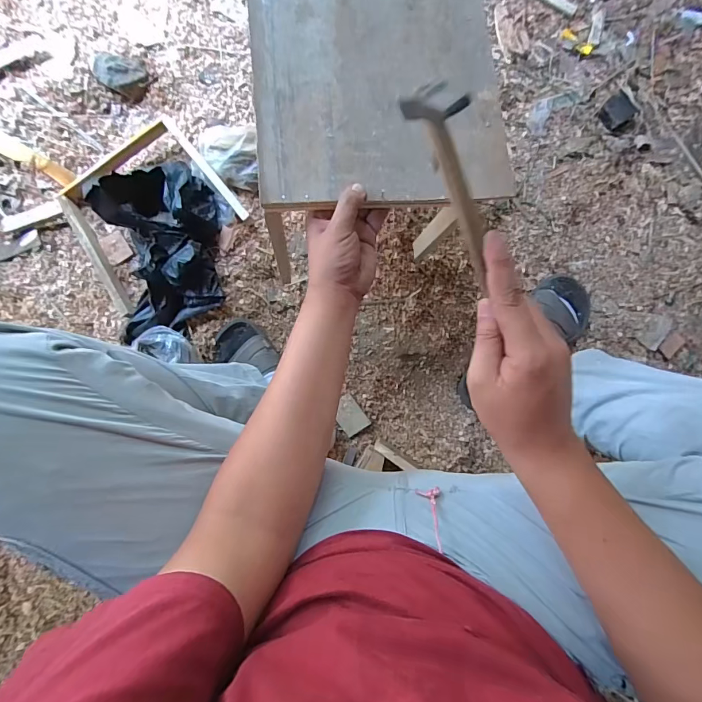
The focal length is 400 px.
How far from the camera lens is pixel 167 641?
216mm

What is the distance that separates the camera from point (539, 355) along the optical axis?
287 mm

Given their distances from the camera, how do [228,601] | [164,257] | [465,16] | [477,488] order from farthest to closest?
[164,257], [465,16], [477,488], [228,601]

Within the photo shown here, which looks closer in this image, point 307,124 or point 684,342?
point 307,124

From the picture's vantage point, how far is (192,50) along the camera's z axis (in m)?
0.810

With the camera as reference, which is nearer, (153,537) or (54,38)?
(153,537)

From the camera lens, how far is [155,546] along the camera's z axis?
355 millimetres

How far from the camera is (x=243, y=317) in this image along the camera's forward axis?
2.465 feet

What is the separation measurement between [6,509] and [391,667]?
1.002ft

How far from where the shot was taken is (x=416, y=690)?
0.207 m

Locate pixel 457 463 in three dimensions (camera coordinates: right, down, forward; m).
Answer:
(0.190, 0.201, 0.718)

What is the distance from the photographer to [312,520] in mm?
396

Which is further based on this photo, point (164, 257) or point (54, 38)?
point (54, 38)

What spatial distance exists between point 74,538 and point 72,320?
573 millimetres

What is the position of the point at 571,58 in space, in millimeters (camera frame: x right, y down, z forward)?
(446, -590, 814)

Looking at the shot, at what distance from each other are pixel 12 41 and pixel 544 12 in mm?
1061

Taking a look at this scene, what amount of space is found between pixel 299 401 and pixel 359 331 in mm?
401

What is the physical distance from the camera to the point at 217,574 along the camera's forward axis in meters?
0.277

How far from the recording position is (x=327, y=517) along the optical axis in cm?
39.9

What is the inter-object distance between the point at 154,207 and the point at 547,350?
0.710 metres

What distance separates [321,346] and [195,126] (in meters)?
0.639

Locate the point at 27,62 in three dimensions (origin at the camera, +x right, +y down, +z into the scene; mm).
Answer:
(-633, -566, 791)

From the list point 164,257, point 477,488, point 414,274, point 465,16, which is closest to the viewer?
point 477,488
